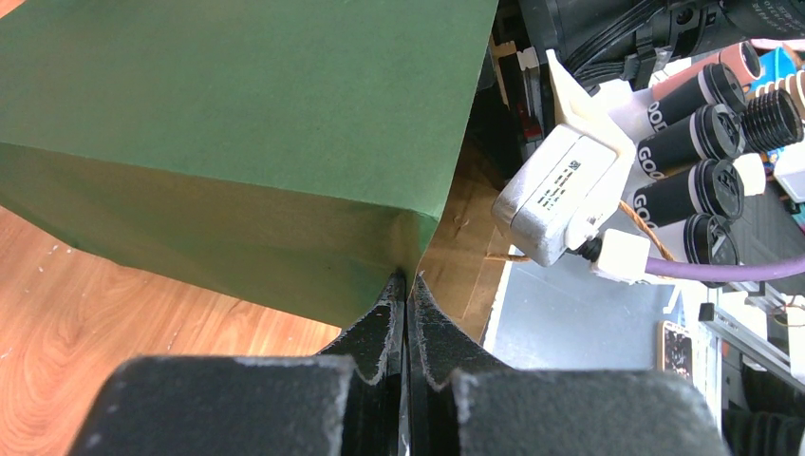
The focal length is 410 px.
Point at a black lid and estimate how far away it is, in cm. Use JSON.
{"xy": [720, 76], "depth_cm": 57.8}
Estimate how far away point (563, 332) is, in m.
0.49
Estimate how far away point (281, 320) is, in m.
0.33
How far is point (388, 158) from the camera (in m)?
0.11
